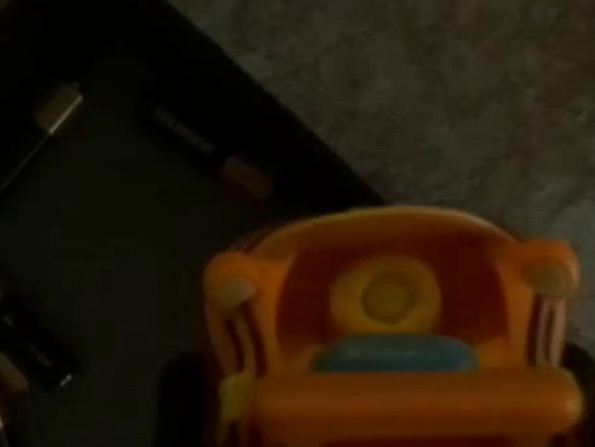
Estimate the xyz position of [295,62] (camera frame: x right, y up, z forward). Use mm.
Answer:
(-1, 50, 314)

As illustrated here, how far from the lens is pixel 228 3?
312 mm

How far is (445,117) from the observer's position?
0.316 m

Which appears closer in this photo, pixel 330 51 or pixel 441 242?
pixel 441 242

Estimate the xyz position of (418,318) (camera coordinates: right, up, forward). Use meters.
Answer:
(0.019, -0.015, 0.156)

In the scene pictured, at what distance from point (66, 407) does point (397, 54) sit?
15.6 centimetres

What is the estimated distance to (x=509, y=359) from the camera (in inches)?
5.94

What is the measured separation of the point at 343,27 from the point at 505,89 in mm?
54

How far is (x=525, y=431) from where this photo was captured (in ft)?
0.471

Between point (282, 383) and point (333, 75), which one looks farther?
point (333, 75)

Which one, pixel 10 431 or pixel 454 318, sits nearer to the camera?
pixel 454 318

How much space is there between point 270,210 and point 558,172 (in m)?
0.091

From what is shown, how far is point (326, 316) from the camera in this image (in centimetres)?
15.7

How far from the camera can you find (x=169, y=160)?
31.1 centimetres

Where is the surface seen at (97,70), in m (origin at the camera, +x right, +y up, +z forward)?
(-0.063, 0.048, 0.308)

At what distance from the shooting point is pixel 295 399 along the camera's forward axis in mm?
141

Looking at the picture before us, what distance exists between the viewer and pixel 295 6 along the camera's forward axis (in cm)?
31.2

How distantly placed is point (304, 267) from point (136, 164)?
16.6 centimetres

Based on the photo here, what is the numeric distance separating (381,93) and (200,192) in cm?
6.5

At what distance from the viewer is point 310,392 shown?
0.142 metres

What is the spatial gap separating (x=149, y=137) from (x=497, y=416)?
19.2 centimetres
